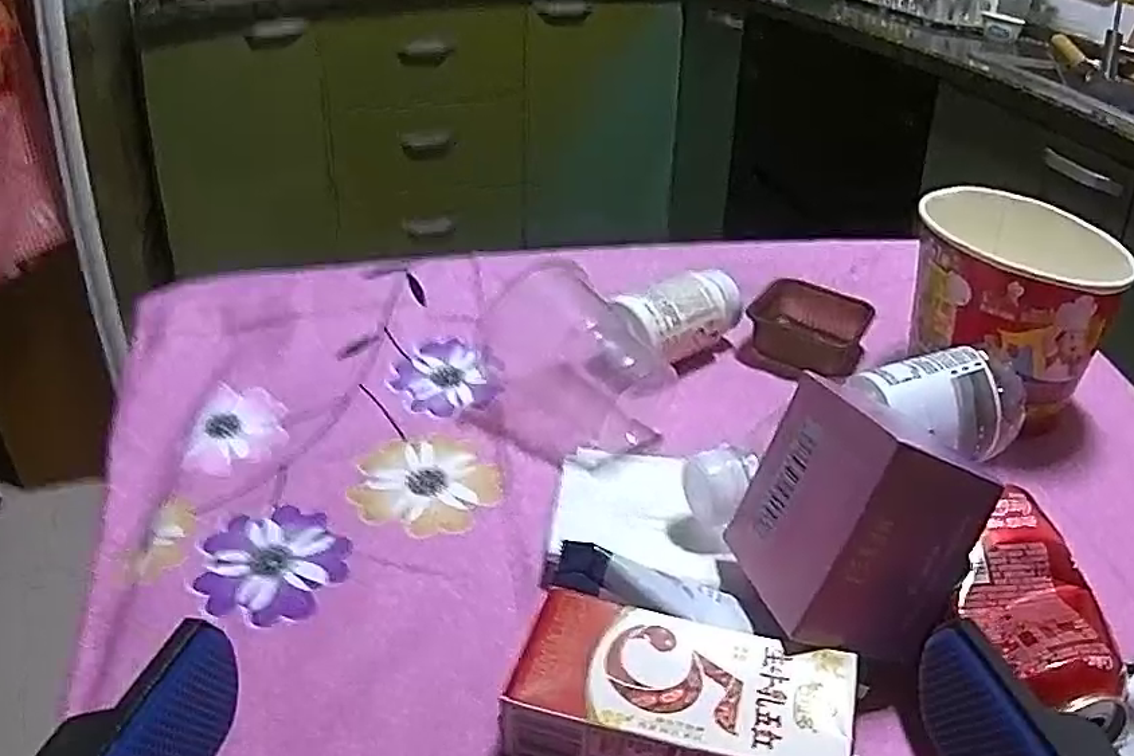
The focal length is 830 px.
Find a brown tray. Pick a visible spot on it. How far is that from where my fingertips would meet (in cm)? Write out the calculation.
Where the fingertips would meet: pixel (576, 616), depth ≈ 13.1 cm
Brown tray: pixel (809, 322), depth ≈ 49.4 cm
Ahead = object depth - fingertip depth = 49.4 - 13.1 = 36.3 cm
Right of the fingertips ≈ 14.2 cm
Down from the fingertips ≈ -8.3 cm
Total distance = √(ahead² + right² + down²) = √(36.3² + 14.2² + (-8.3)²) = 39.9 cm
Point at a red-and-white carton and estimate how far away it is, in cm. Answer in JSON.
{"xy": [681, 712], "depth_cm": 25.2}
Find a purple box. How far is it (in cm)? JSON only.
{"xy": [860, 535], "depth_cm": 26.2}
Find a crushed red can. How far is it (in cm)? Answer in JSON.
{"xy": [1041, 615], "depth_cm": 26.2}
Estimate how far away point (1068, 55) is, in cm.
120.6
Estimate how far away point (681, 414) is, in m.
0.450
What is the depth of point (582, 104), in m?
1.938
